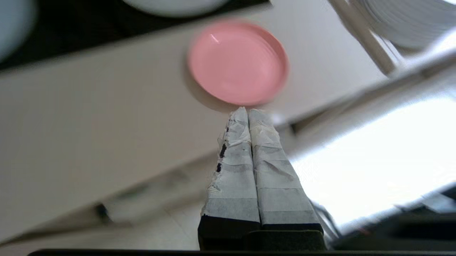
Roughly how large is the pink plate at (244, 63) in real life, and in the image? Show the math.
True span ≈ 19.6 cm
Opposite edges: (190, 48), (286, 76)
Span in pixels = √((286 − 190)² + (76 − 48)²) = 100 px
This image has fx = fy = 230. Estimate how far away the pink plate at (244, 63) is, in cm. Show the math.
Distance = focal length × true span / span in pixels = 230 × 19.6 / 100 = 45.1 cm
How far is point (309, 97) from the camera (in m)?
0.478
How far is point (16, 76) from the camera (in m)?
0.396
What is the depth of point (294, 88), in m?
0.481
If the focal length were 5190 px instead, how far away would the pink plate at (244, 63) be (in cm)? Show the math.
Distance = focal length × true span / span in pixels = 5190 × 19.6 / 100 = 1017.2 cm
